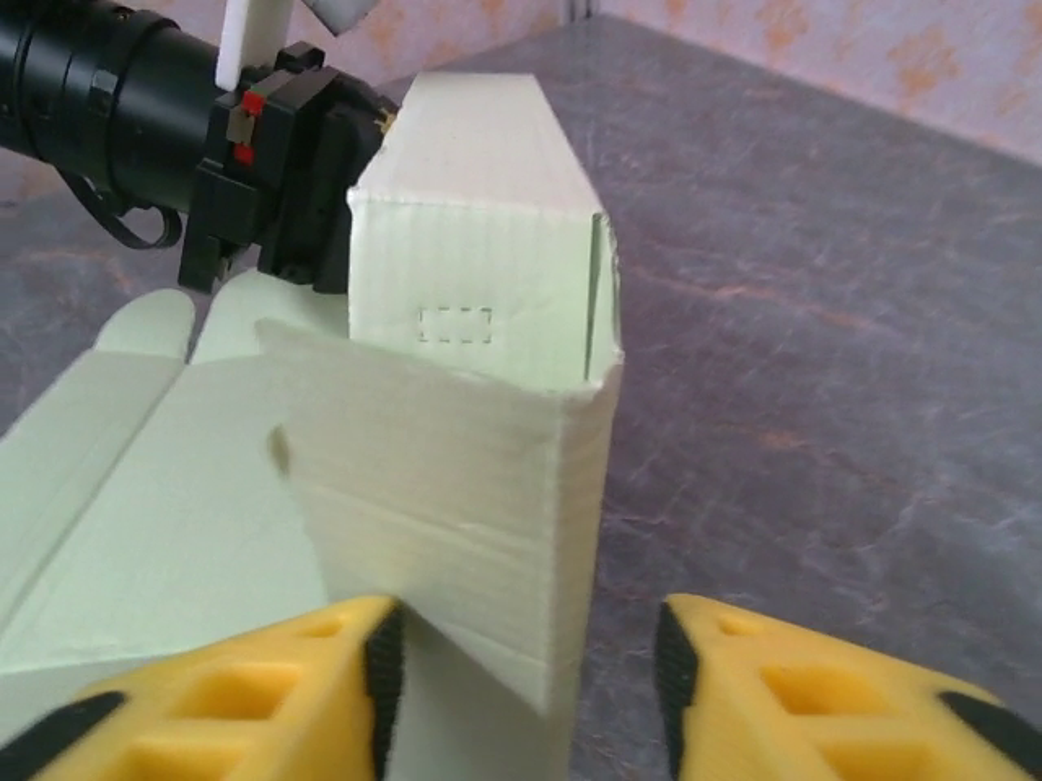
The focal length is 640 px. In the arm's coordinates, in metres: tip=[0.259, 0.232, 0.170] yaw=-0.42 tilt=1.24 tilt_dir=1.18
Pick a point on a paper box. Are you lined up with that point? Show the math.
Paper box: pixel (443, 440)
Going straight down, the gripper lands at: (530, 624)
Offset right in the image ≈ -0.007 m
Offset up in the image ≈ 0.006 m
Image right, in the arm's axes = (cos(yaw), sin(yaw)) = (cos(-0.42), sin(-0.42)) = (0.913, -0.408)
Image up, in the arm's axes = (-sin(yaw), cos(yaw)) = (0.408, 0.913)
Move = offset right * image right + offset up * image up = -0.007 * (0.913, -0.408) + 0.006 * (0.408, 0.913) = (-0.004, 0.008) m
New position = tip + move = (0.259, 0.232) + (-0.004, 0.008) = (0.255, 0.240) m
Length of the move = sqrt((-0.004)^2 + 0.008^2) = 0.009 m
Lined up (within 0.02 m)? 0.009 < 0.02, so yes
